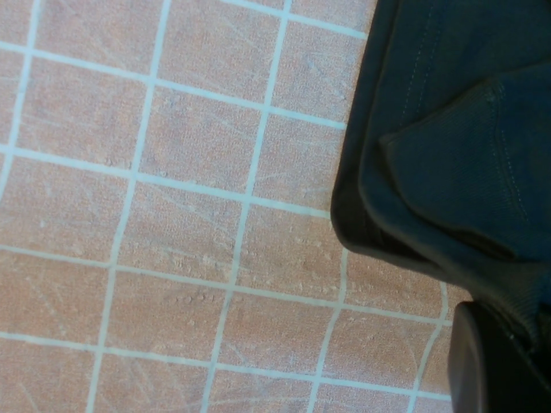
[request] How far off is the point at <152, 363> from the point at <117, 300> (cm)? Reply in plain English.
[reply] Somewhere around 3.2 centimeters.
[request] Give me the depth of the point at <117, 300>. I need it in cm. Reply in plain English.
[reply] That's 23.0 centimeters.
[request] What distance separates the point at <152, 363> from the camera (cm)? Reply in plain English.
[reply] Maybe 23.3 centimeters.
